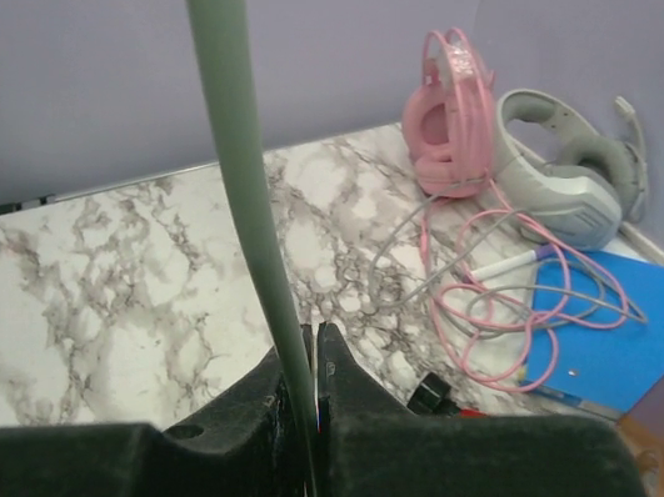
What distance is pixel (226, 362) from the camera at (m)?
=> 0.451 m.
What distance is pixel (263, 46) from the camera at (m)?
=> 0.657 m.
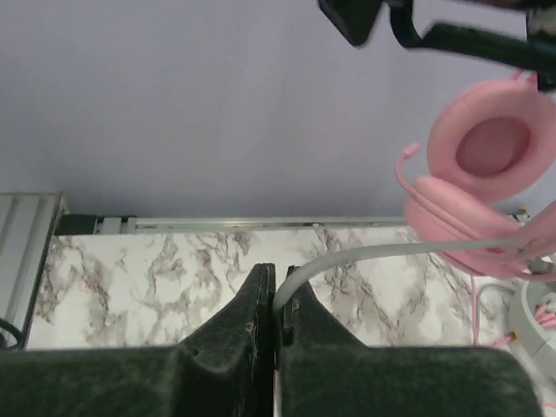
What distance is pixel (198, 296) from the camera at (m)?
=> 0.469 m.
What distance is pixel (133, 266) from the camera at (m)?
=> 0.484 m.
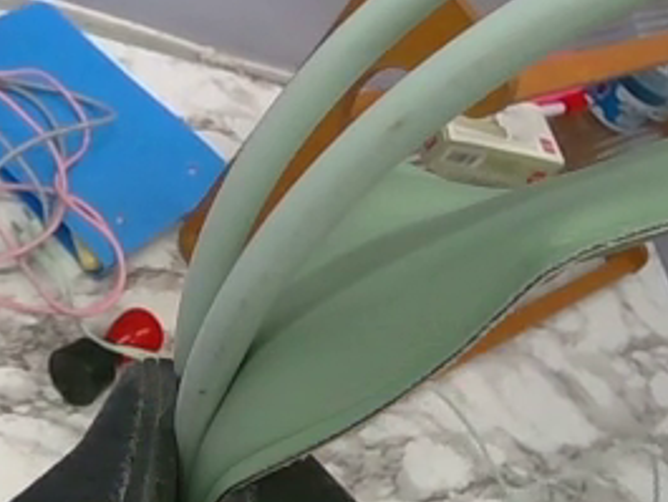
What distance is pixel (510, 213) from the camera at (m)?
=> 0.106 m.
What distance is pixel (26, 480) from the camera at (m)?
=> 0.585 m.
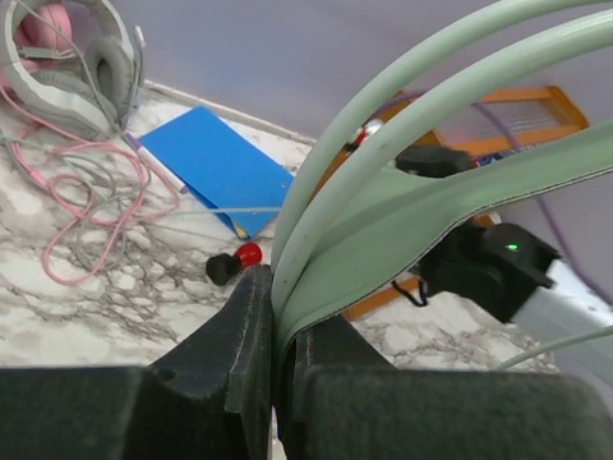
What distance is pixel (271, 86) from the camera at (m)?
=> 0.856 m.
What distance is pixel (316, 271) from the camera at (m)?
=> 0.106 m.
